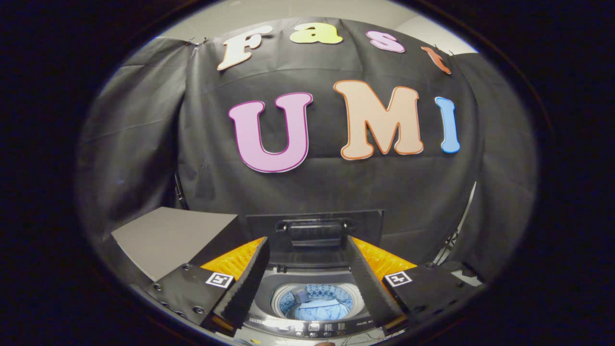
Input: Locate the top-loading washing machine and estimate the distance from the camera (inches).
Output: (308, 281), 14.5 inches
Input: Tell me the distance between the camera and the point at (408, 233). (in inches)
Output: Close to 22.0 inches.
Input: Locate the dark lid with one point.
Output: (314, 230)
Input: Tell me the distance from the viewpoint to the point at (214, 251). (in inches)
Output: 9.8 inches.
